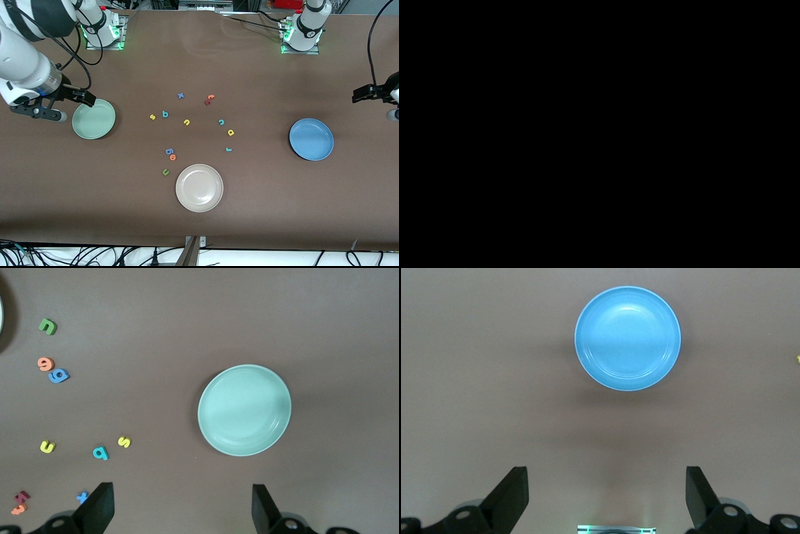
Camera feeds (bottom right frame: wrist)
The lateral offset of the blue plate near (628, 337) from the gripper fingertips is 0.7 inches right.
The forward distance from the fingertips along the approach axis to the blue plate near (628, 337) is 14.1 inches.
